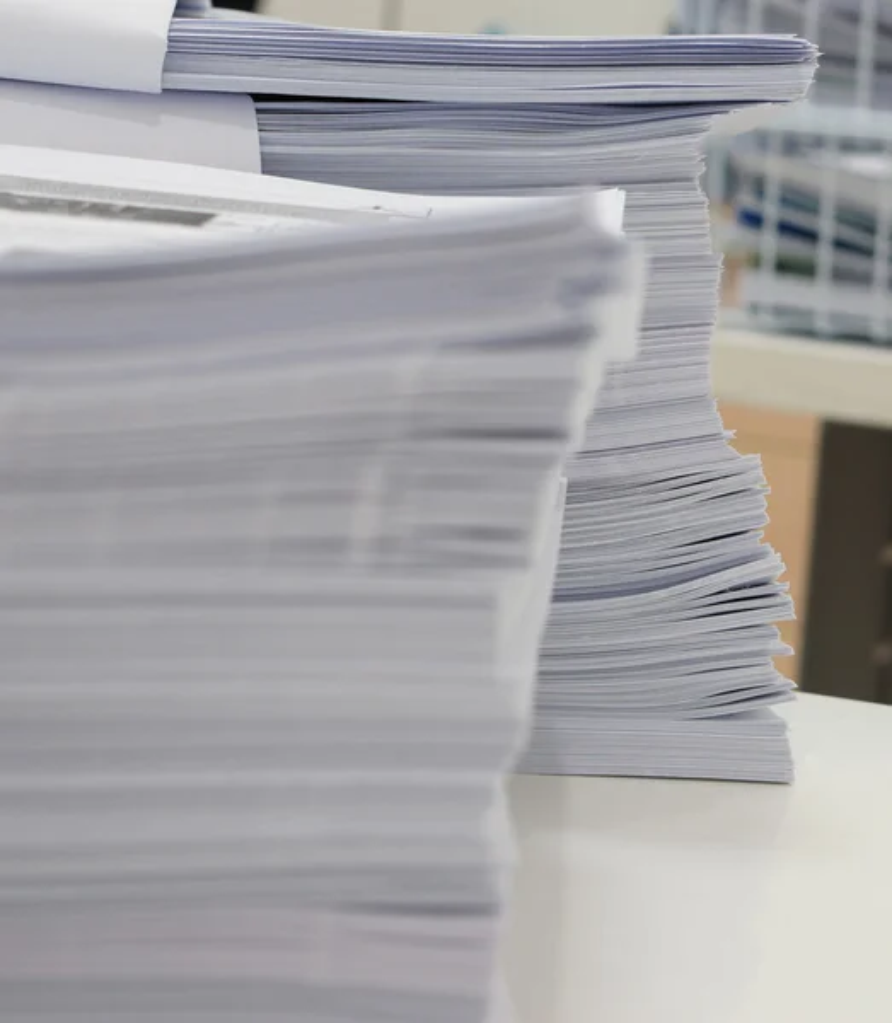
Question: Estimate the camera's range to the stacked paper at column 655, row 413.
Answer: 83.7 centimeters

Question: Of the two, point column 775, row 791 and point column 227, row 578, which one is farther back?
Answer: Point column 775, row 791

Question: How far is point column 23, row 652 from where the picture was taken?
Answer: 63.8 centimeters

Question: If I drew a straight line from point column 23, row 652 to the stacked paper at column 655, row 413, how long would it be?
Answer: 29.9 centimeters

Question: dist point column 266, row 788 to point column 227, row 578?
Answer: 6.4 centimeters

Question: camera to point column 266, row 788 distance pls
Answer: 64.1 centimeters

